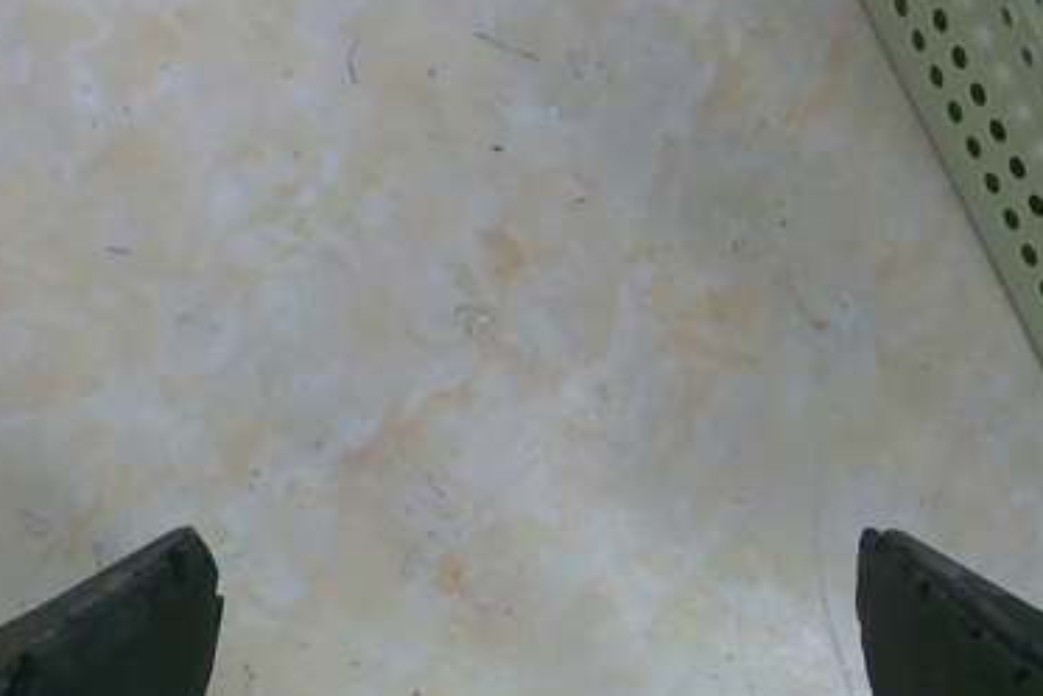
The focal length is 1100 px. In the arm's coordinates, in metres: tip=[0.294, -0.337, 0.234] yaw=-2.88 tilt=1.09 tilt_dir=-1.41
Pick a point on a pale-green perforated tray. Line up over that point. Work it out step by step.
Pale-green perforated tray: pixel (1036, 280)
Where the gripper would land: (429, 613)
Error right in the image ≈ 0.217 m
Error up in the image ≈ 0.120 m
Image right, in the arm's axes = (cos(yaw), sin(yaw)) = (cos(-2.88), sin(-2.88)) = (-0.966, -0.259)
Image up, in the arm's axes = (-sin(yaw), cos(yaw)) = (0.259, -0.966)
Move = error right · image right + error up · image up = 0.217 · (-0.966, -0.259) + 0.120 · (0.259, -0.966) = (-0.179, -0.172) m
Goal = tip + move = (0.294, -0.337) + (-0.179, -0.172) = (0.115, -0.509) m
Distance to move = √((-0.179)² + (-0.172)²) = 0.248 m
Lined up before moving (within 0.02 m)? 0.248 ≥ 0.02, so no
